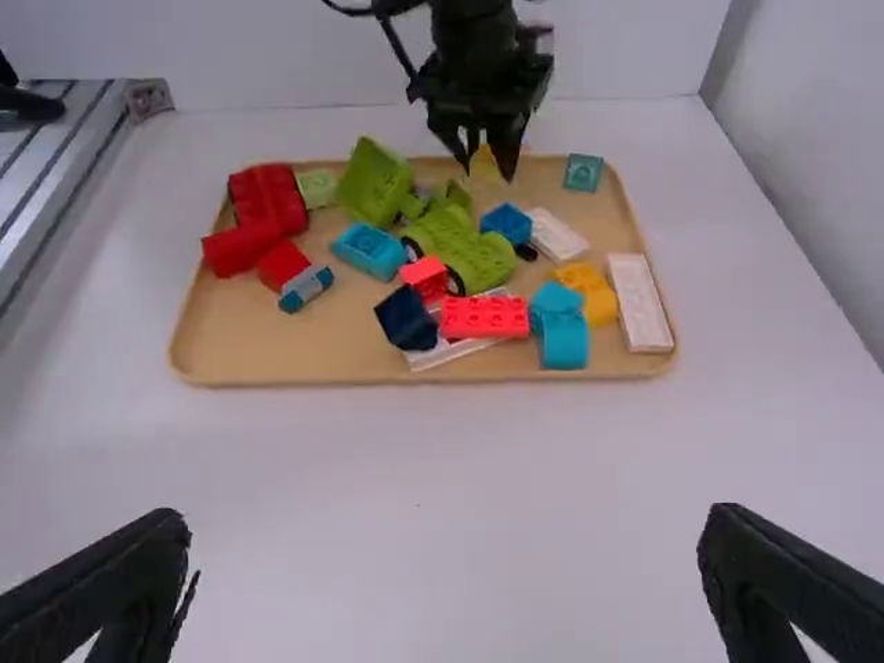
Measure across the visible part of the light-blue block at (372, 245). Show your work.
Physical size ≈ 3.6 cm
Opposite edges: (360, 269), (380, 231)
Size in pixels = √((380 − 360)² + (269 − 231)²) = 43 px
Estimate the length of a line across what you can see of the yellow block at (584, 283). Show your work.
Physical size ≈ 5.8 cm
Opposite edges: (569, 264), (612, 321)
Size in pixels = √((612 − 569)² + (321 − 264)²) = 71 px
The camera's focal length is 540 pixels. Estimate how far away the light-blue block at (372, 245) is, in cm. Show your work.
Distance = focal length × physical size / size in pixels = 540 × 3.6 / 43 = 45.2 cm
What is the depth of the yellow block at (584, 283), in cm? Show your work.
Distance = focal length × physical size / size in pixels = 540 × 5.8 / 71 = 44.1 cm
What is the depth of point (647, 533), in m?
0.33
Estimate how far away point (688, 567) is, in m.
0.31
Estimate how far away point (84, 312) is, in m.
0.44
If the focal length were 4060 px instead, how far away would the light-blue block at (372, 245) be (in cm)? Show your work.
Distance = focal length × physical size / size in pixels = 4060 × 3.6 / 43 = 339.9 cm
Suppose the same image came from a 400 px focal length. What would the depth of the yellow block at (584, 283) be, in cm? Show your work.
Distance = focal length × physical size / size in pixels = 400 × 5.8 / 71 = 32.7 cm
